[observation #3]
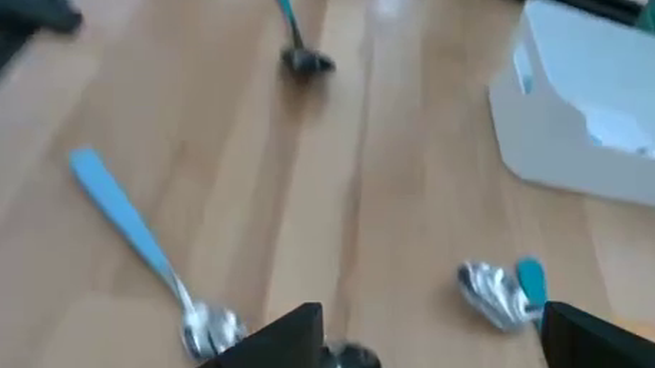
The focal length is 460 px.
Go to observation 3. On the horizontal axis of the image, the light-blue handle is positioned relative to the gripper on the left.
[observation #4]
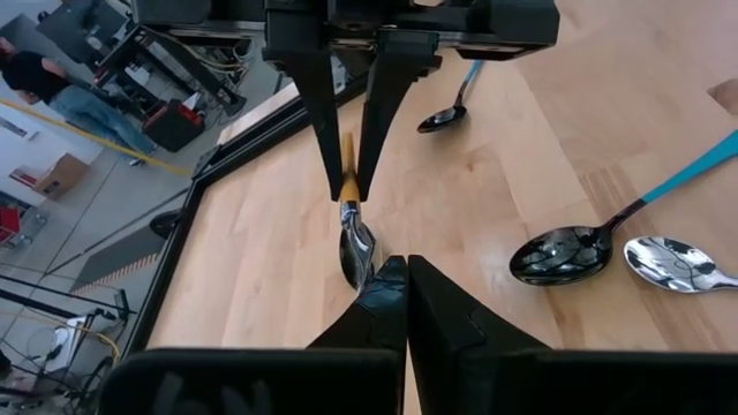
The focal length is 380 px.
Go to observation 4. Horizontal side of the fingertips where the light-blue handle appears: right
